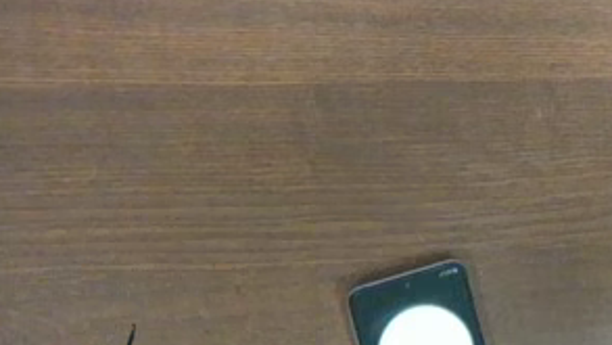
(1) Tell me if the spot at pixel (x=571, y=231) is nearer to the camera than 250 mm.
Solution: No.
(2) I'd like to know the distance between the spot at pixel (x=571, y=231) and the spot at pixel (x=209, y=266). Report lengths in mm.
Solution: About 215 mm.
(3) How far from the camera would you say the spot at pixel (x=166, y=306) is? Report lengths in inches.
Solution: About 15.3 in from the camera.
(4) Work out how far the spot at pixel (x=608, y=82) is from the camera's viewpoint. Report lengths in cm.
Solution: It's roughly 41.3 cm from the lens.
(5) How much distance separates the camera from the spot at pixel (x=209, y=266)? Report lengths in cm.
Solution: That's 39.1 cm.
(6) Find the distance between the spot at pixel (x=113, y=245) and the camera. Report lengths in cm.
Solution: Depth: 39.1 cm.
